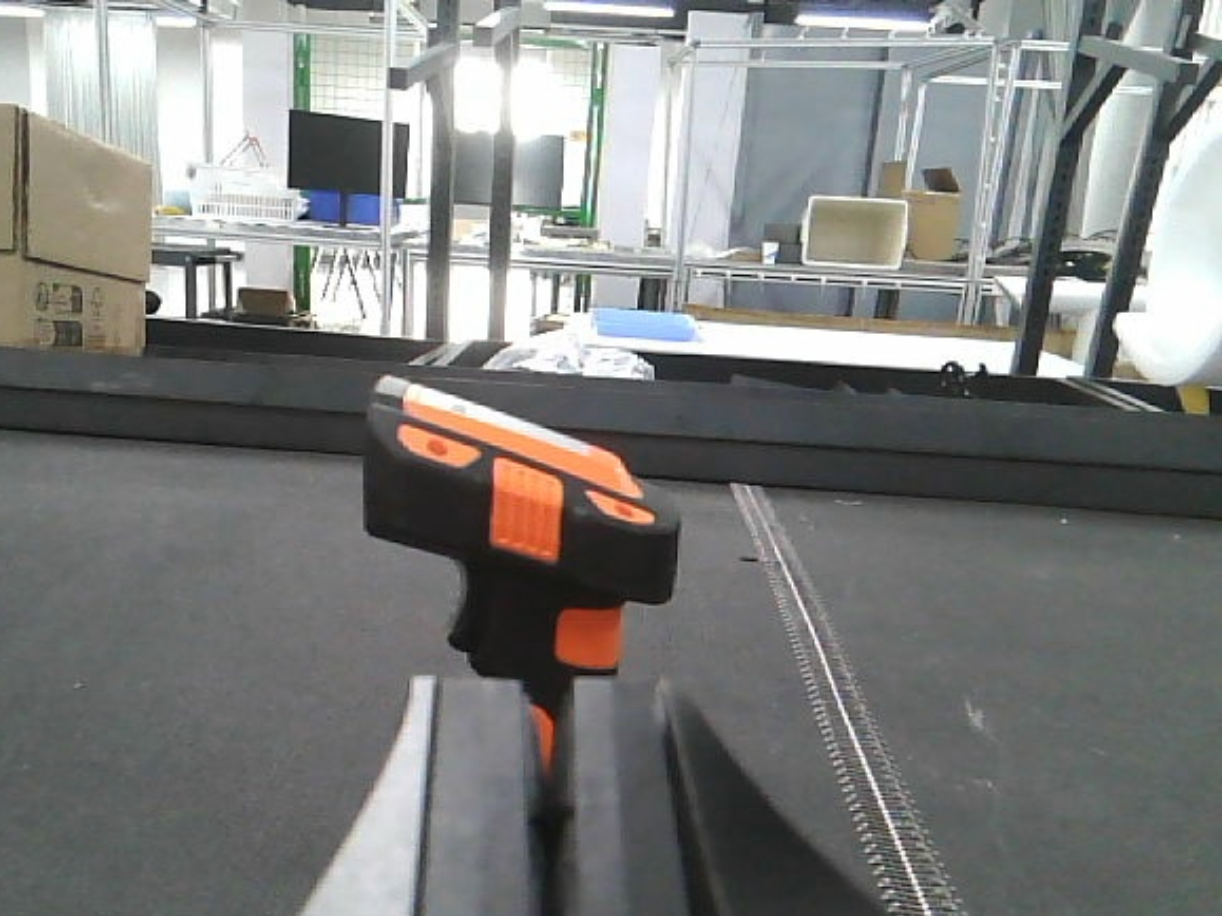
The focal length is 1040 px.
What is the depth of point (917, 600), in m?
0.671
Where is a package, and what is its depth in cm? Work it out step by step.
Pixel: (20, 220)
Opposite edges: (0, 342), (15, 108)
Size in the image = sqrt((15 - 0)**2 + (342 - 108)**2) = 234 px
True size ~ 21.0 cm
Distance = focal length * true size / size in the image = 1040 * 21.0 / 234 = 93.3 cm
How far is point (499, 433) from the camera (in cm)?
30.2
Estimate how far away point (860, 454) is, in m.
0.903
